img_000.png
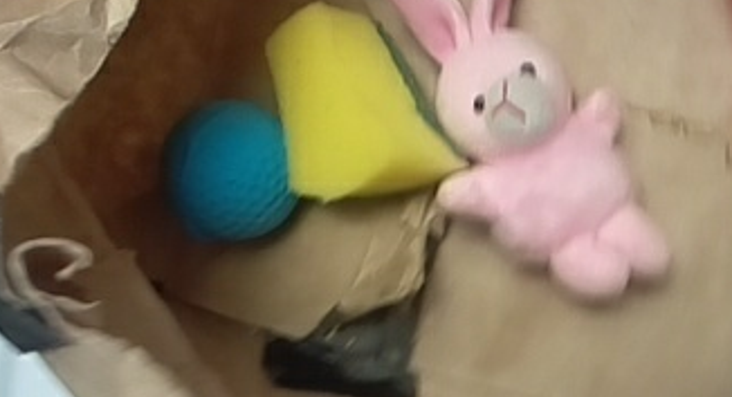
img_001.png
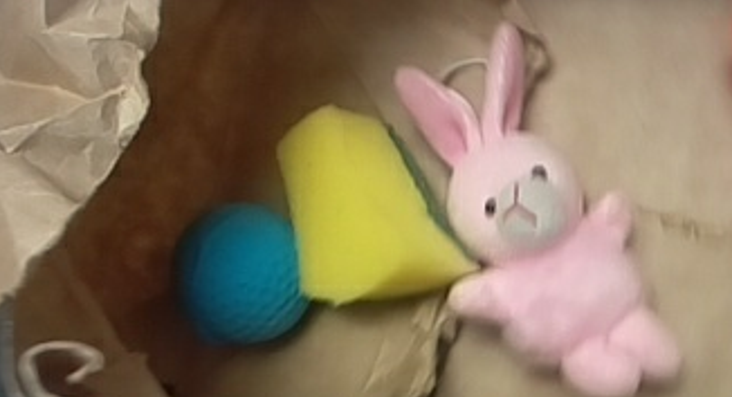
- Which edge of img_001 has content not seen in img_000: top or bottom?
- Top.
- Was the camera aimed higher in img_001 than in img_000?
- Yes.
